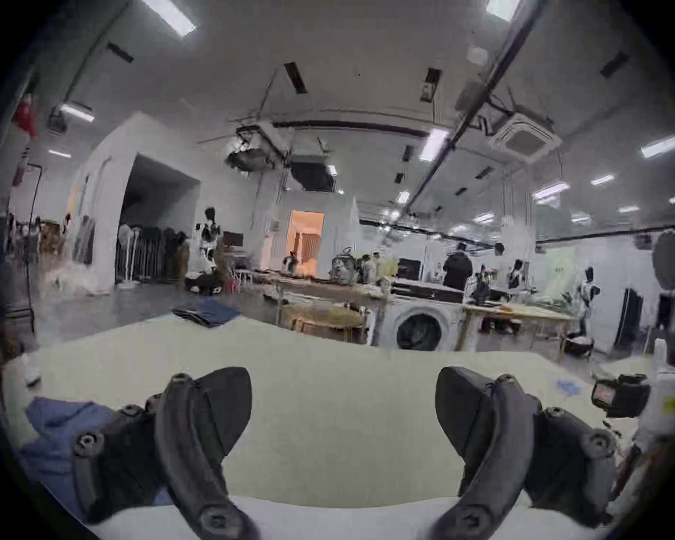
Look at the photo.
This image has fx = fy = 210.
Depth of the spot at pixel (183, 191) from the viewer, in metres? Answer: 4.07
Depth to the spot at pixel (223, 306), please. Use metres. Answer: 0.96
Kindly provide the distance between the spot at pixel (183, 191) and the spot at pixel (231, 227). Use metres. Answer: 1.78
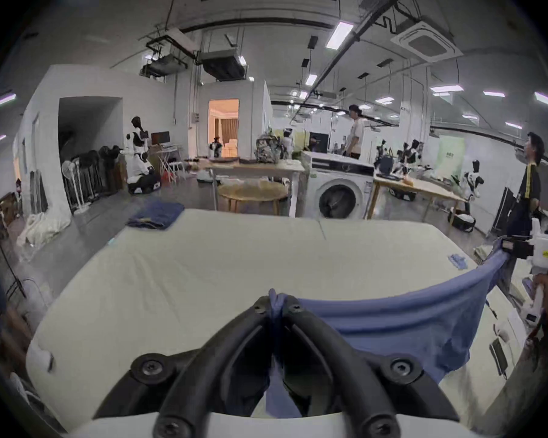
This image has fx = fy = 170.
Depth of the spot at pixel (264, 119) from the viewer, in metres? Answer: 5.83
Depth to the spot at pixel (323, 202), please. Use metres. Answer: 1.52
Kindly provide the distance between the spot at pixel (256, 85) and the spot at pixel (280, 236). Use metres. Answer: 6.36
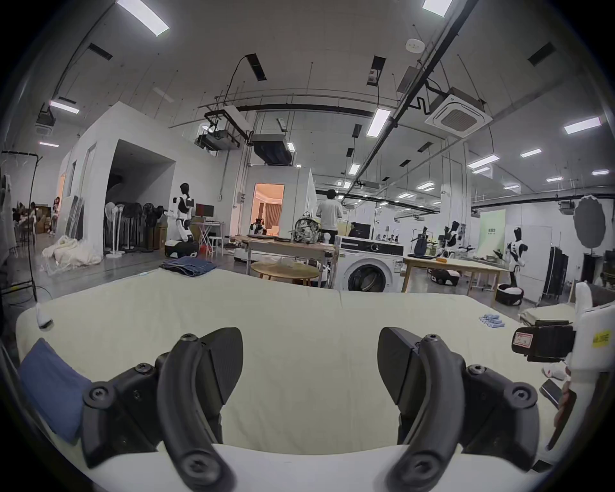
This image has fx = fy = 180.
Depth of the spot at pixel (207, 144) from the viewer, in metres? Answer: 5.02
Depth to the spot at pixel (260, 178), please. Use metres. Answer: 6.51
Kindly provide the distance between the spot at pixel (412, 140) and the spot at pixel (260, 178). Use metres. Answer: 6.58
